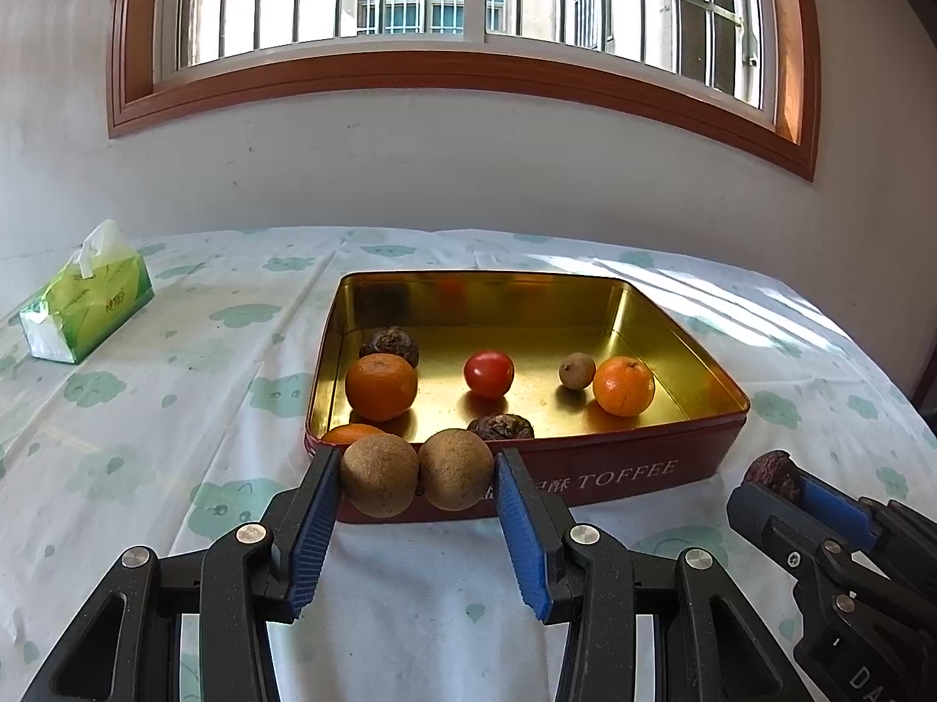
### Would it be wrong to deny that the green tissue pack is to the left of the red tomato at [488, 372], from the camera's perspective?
yes

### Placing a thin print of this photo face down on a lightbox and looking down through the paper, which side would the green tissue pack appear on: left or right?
right

